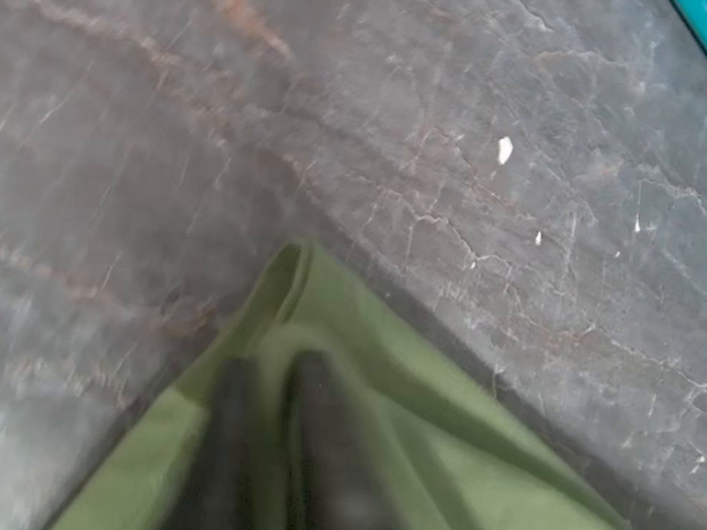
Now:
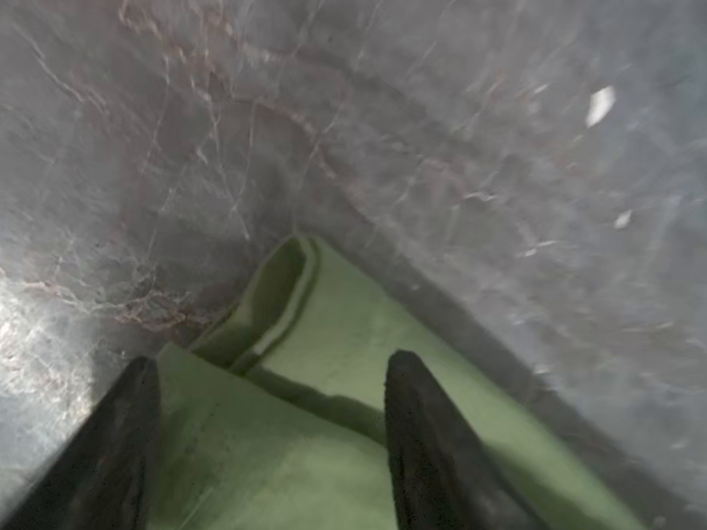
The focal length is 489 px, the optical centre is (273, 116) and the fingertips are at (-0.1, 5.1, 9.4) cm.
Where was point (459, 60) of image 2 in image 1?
[399, 116]
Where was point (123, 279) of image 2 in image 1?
[158, 287]
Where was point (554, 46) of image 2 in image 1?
[464, 107]
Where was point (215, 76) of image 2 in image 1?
[227, 127]
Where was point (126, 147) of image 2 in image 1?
[162, 180]
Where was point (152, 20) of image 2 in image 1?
[182, 88]
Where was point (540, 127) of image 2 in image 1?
[464, 165]
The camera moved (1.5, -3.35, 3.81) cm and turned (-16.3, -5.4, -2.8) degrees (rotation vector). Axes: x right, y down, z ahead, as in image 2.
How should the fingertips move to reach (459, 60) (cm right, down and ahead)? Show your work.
In image 1: (399, 116)
Lens distortion: small
Corrected for the turn = (399, 116) rotated by (16.3, 5.4, 2.8) degrees = (459, -21)
Shift in y = -21 - 60 = -81 px
Pixels from centre = -21 - 116 = -137 px
Depth = (focal length · move down - pixels from centre · move ahead) / shift = (489 · (-3.35) - (-137) · 3.81) / (-81) = (-1638.15 - (-521.97)) / (-81) = -1116.18 / (-81) = 13.8 cm
Right of the camera = (x - centre x) · depth / focal length = (459 - 273) · 13.8 / 489 = 5.2 cm
Down from the camera = (y - centre y) · depth / focal length = (60 - 116) · 13.8 / 489 = -1.6 cm
Offset = (right, down, depth) - fingertips = (5.2, -1.6, 13.8) - (-0.1, 5.1, 9.4) = (5.3, -6.7, 4.4) cm
Between the fingers? no
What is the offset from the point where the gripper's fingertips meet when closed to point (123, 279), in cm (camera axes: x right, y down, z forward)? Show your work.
In image 1: (158, 287)
Lens distortion: small
Corrected for the turn = (158, 287) rotated by (16.3, 5.4, 2.8) degrees = (206, 136)
Shift in y = 136 - 279 = -143 px
Pixels from centre = 136 - 116 = 20 px
Depth = (focal length · move down - pixels from centre · move ahead) / shift = (489 · (-3.35) - 20 · 3.81) / (-143) = (-1638.15 - 76.2) / (-143) = -1714.35 / (-143) = 12.0 cm
Right of the camera ≈ -3.7 cm
Down from the camera ≈ 3.7 cm
Offset = (right, down, depth) - fingertips = (-3.7, 3.7, 12.0) - (-0.1, 5.1, 9.4) = (-3.6, -1.4, 2.6) cm
Between the fingers? no
